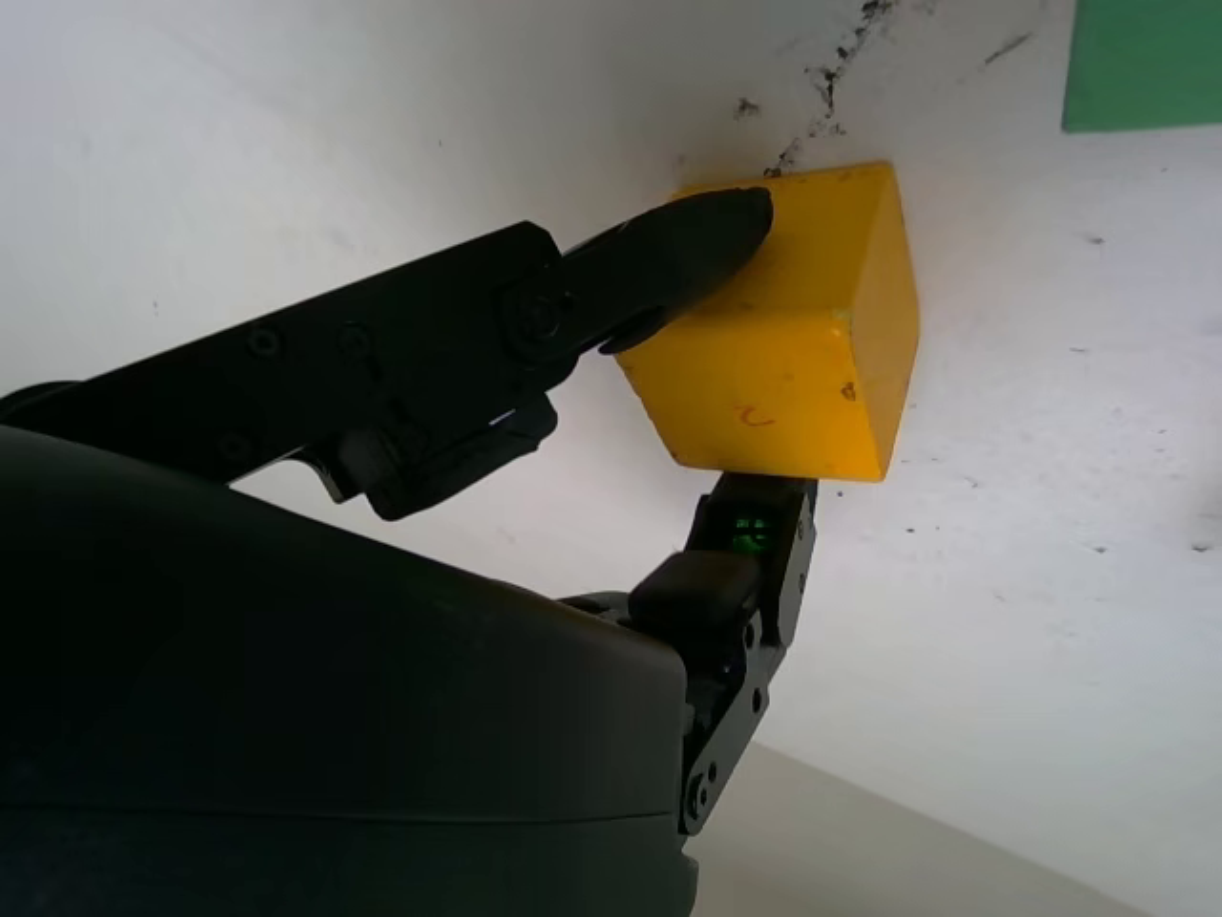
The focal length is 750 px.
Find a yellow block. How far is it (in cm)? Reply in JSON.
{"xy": [800, 344], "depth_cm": 13.1}
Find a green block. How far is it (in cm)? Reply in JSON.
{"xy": [1146, 56], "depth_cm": 7.5}
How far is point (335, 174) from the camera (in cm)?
20.9
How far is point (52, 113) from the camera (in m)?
0.23
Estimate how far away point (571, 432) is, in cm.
29.2
